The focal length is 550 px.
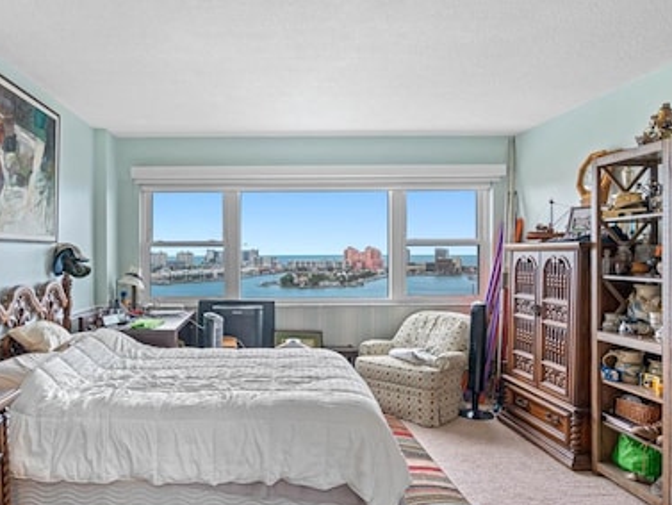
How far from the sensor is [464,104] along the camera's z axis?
171 inches

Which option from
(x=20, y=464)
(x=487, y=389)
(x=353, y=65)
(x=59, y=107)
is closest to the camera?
(x=20, y=464)

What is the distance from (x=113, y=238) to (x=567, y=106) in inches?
158

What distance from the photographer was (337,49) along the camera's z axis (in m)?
3.01

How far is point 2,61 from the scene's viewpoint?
294 centimetres

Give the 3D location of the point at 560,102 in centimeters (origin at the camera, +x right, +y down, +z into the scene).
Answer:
(165, -112, 440)

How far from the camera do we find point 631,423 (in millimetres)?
3516

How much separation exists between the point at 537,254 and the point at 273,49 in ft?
8.26

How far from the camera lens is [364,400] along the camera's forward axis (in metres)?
2.64

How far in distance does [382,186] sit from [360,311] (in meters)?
1.24

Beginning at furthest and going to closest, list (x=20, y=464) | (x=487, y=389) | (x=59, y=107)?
1. (x=487, y=389)
2. (x=59, y=107)
3. (x=20, y=464)

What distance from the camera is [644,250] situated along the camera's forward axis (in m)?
3.77

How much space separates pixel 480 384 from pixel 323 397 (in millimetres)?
2652

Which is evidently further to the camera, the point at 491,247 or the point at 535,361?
the point at 491,247

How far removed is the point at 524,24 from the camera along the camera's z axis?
2.82m

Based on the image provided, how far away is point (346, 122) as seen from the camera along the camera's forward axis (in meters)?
4.77

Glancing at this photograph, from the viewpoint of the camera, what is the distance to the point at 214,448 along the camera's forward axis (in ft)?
7.80

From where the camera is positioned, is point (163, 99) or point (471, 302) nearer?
point (163, 99)

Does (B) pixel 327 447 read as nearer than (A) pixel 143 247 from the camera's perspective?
Yes

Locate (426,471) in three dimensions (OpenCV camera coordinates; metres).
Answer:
(0.54, 1.35, 3.51)

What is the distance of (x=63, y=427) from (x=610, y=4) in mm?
3083

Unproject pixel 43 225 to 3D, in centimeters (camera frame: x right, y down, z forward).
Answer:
(-198, -18, 349)

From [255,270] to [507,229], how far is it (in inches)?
96.6
